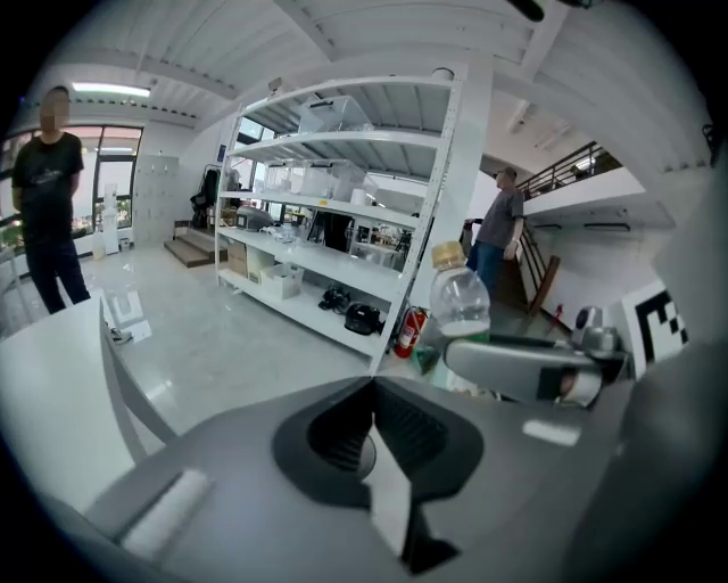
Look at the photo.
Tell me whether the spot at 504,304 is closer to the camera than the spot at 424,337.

no

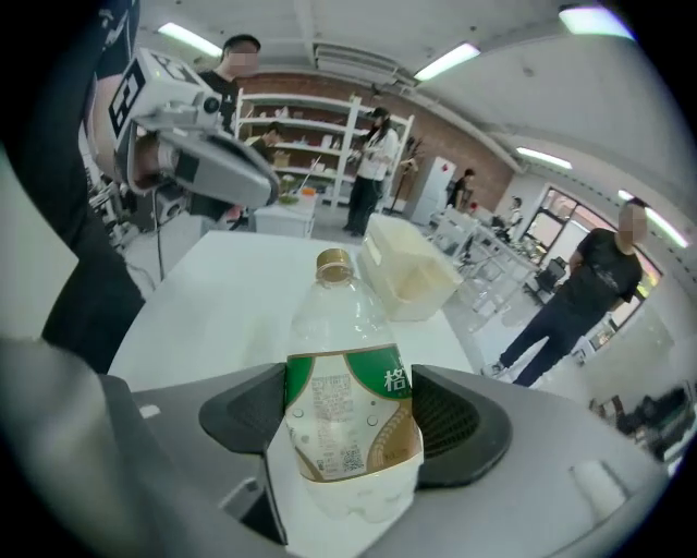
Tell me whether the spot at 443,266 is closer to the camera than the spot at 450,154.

yes

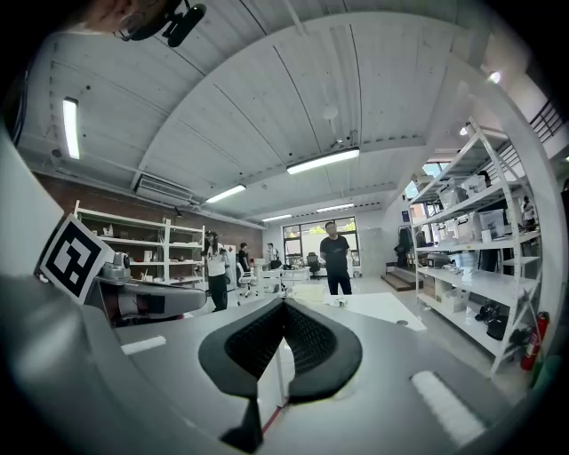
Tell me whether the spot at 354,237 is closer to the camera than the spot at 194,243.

no

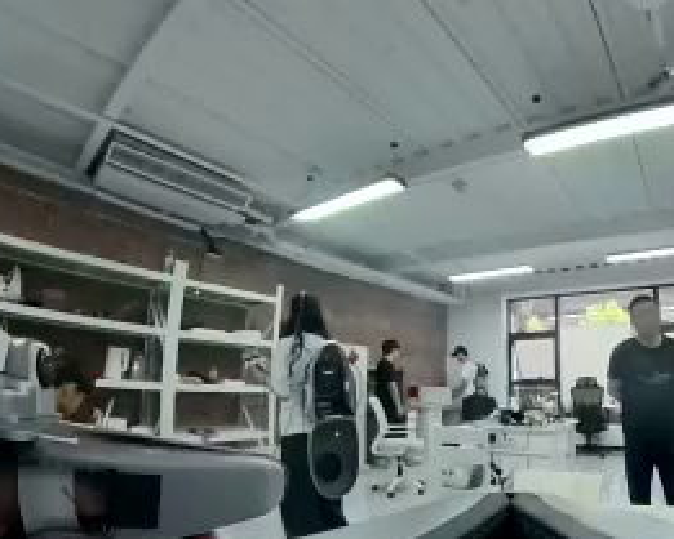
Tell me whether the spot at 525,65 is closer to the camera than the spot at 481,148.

yes

